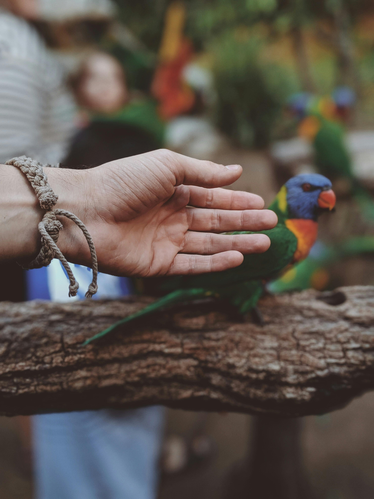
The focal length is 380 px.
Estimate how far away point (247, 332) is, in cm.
37.1
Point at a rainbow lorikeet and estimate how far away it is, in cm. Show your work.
Pixel: (259, 265)
Opposite edges: (85, 343), (334, 195)
Size in the image = sqrt((334 - 85)^2 + (343 - 195)^2) = 290 px
True size: about 25.8 cm
Depth = focal length * true size / size in the image = 380 * 25.8 / 290 = 33.8 cm
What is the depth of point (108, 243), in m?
0.30
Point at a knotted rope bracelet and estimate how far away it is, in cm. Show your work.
Pixel: (53, 224)
Opposite edges: (24, 155), (87, 297)
Size in the image = sqrt((87 - 24)^2 + (297 - 155)^2) = 155 px
True size: about 11.3 cm
Depth = focal length * true size / size in the image = 380 * 11.3 / 155 = 27.7 cm
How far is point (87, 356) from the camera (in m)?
0.35
